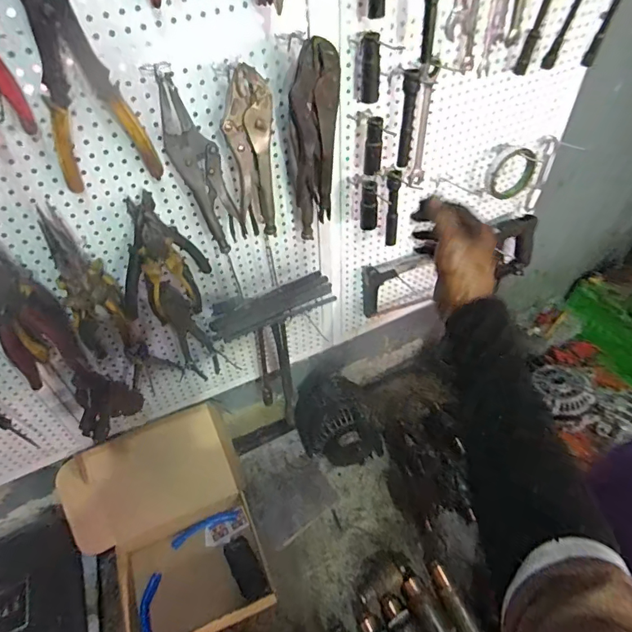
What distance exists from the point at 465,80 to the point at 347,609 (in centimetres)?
94.9

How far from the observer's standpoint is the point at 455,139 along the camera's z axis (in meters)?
0.754

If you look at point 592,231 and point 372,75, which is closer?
point 372,75

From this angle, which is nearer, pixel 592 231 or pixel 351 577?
pixel 351 577

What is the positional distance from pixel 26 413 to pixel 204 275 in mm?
374

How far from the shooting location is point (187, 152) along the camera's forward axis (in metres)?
0.479

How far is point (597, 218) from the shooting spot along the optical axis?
4.166ft

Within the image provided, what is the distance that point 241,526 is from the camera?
961 mm

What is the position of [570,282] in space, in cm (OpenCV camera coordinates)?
(75.4, -10.2, 138.0)

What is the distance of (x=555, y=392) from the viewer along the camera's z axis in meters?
1.135

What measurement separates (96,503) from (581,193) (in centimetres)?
142.6

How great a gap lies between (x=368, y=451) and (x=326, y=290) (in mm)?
499

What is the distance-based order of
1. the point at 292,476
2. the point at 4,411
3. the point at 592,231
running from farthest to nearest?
the point at 592,231 > the point at 292,476 > the point at 4,411

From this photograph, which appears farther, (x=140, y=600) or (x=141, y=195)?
(x=140, y=600)

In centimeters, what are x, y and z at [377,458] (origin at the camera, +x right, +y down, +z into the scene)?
(13.8, 32.8, 104.9)

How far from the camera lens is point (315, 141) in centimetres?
54.0

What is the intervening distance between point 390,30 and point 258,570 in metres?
0.968

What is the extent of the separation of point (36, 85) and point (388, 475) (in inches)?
37.79

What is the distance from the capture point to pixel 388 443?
3.469 feet

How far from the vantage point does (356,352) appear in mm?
1114

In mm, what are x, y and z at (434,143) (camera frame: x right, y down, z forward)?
(190, -281, 735)

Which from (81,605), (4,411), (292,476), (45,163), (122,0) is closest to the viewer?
(122,0)

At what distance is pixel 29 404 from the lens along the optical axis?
695mm
